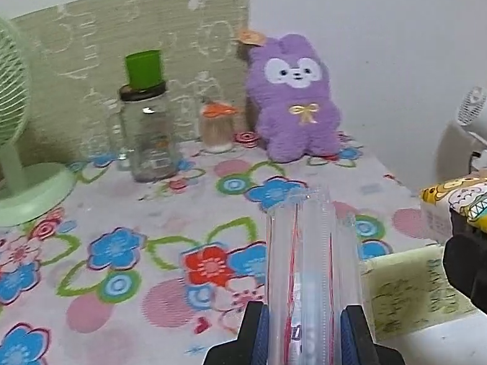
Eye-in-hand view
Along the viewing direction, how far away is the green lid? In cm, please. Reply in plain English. Somewhere near 45.8 cm.
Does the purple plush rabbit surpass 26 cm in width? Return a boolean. False
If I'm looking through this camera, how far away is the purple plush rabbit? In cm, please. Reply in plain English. 56.6 cm, roughly.
